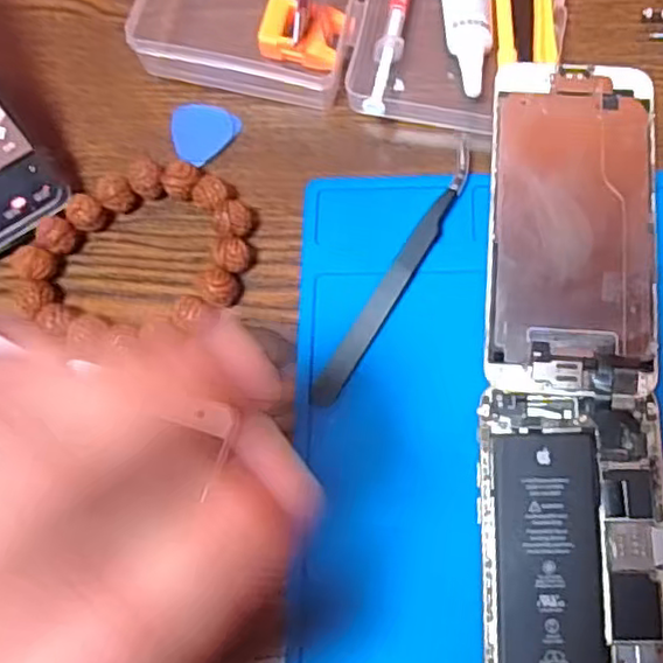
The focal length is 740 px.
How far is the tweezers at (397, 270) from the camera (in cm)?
29.0
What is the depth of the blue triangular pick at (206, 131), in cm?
31.7
